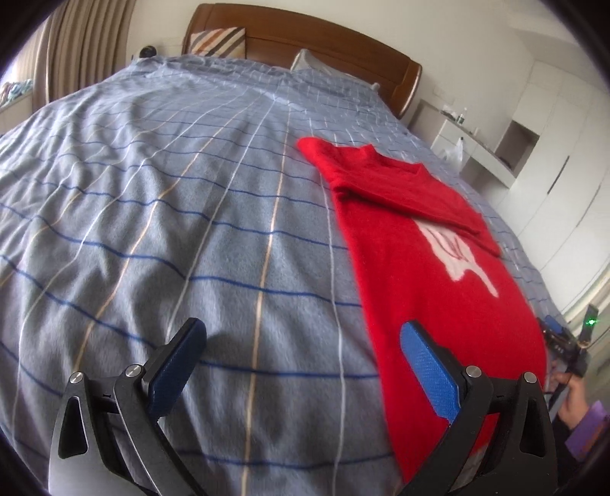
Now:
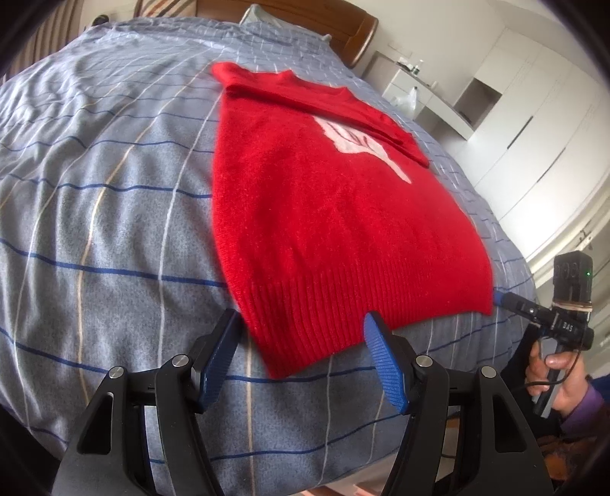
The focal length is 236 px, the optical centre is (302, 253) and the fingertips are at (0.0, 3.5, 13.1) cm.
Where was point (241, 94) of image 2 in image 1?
[349, 196]
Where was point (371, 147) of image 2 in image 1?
[464, 254]
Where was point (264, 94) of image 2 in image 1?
[371, 198]
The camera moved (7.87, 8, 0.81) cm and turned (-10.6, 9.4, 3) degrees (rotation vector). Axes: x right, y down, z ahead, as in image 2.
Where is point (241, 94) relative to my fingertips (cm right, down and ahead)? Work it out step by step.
Match in image 1: (349, 196)
Lens distortion: too large to triangulate
Depth by eye ≈ 22.3 cm
Right of the camera ≈ -7.1 cm
Down from the camera ≈ -18.6 cm
Offset = (right, down, depth) − fingertips = (-7.1, -18.6, 22.3) − (0.0, 3.5, 13.1) = (-7.1, -22.1, 9.2) cm
Between the fingers? no
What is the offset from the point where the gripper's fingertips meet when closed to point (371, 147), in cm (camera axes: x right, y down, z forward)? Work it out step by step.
Match in image 1: (464, 254)
Lens distortion: too large to triangulate
Depth by eye ≈ 28.4 cm
Right of the camera ≈ 9.3 cm
Down from the camera ≈ -14.3 cm
Offset = (right, down, depth) − fingertips = (9.3, -14.3, 28.4) − (0.0, 3.5, 13.1) = (9.3, -17.8, 15.3) cm
Between the fingers? no
